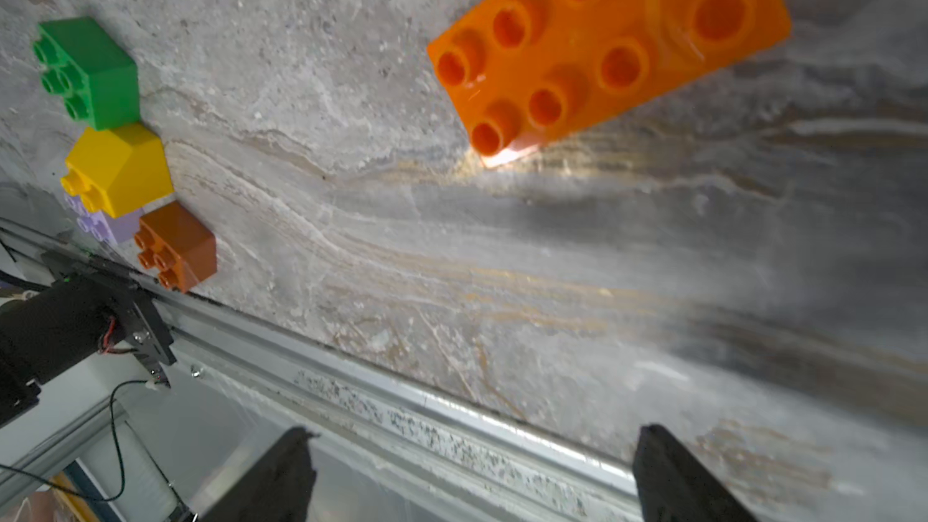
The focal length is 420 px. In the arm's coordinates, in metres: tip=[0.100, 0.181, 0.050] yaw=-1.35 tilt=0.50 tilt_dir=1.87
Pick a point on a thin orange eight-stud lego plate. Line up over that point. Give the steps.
Thin orange eight-stud lego plate: at (611, 22)
Where the gripper would land: (551, 323)
Error right in the picture ≈ 0.009 m
Error up in the picture ≈ 0.083 m
Picture right, in the arm's axes = (cos(yaw), sin(yaw)) = (cos(-1.35), sin(-1.35)) = (0.219, -0.976)
Picture up, in the arm's axes = (-sin(yaw), cos(yaw)) = (0.976, 0.219)
Move = error right × picture right + error up × picture up = 0.009 × (0.219, -0.976) + 0.083 × (0.976, 0.219) = (0.083, 0.009) m
Target = tip + move = (0.100, 0.181) + (0.083, 0.009) = (0.183, 0.190) m
Distance to move = √(0.083² + 0.009²) = 0.083 m
Already lined up (within 0.02 m)? 0.083 ≥ 0.02, so no
